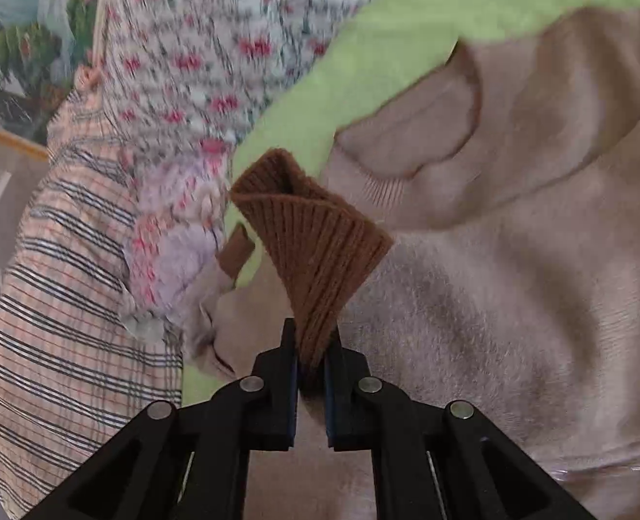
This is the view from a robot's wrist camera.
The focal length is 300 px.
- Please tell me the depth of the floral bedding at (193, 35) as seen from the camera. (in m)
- Roughly 0.294 m from the viewpoint.
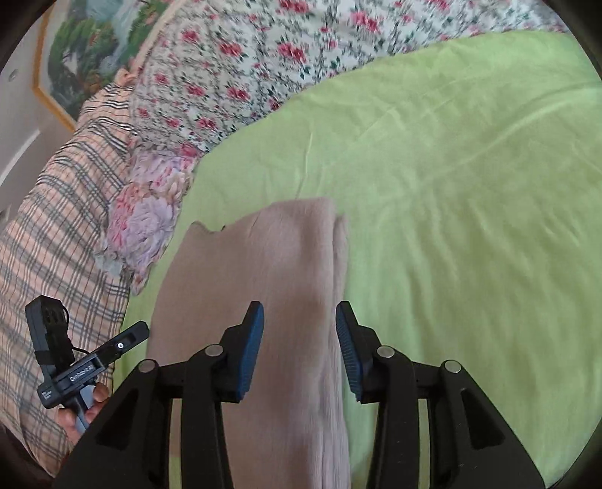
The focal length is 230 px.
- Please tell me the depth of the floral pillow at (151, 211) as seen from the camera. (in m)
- Roughly 0.541 m from the viewpoint.
